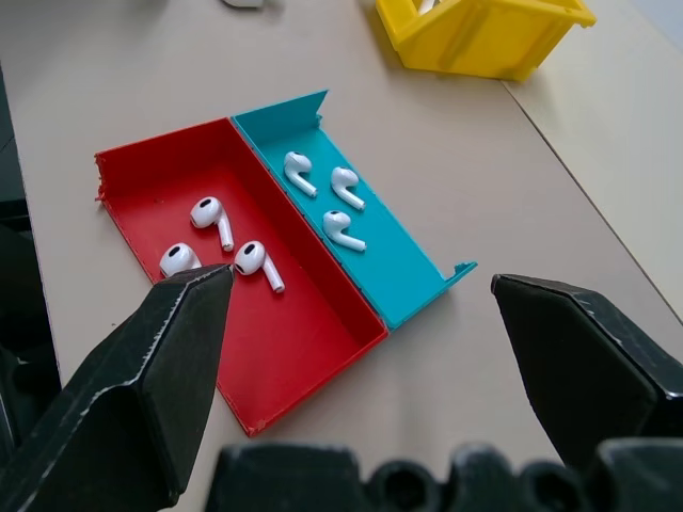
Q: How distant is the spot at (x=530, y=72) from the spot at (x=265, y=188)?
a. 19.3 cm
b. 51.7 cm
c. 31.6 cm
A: c
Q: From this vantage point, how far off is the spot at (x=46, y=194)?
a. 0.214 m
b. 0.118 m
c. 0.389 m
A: a
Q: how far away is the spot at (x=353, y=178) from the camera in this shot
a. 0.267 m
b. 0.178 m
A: a
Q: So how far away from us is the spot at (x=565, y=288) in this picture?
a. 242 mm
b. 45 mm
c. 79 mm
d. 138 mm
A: c
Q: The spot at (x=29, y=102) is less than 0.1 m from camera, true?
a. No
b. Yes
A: a
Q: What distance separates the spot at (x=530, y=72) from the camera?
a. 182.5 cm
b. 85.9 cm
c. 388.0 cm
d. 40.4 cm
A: d
